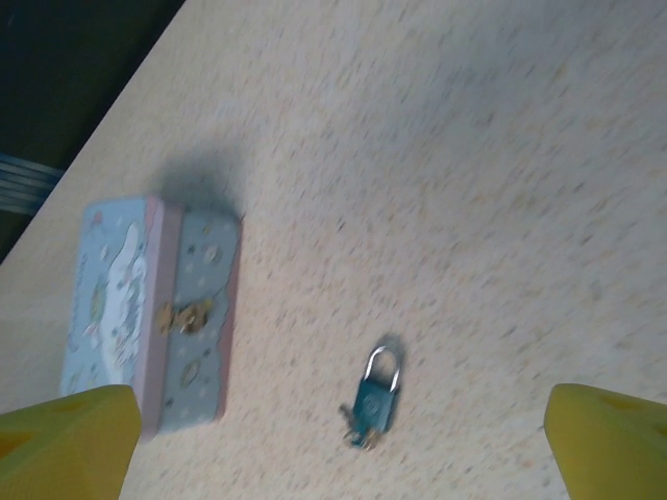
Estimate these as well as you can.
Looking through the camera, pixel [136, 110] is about 48.7 cm away.
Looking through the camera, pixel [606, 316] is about 18.2 cm away.
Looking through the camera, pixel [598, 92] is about 19.5 cm away.
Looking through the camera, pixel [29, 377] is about 58.5 cm away.
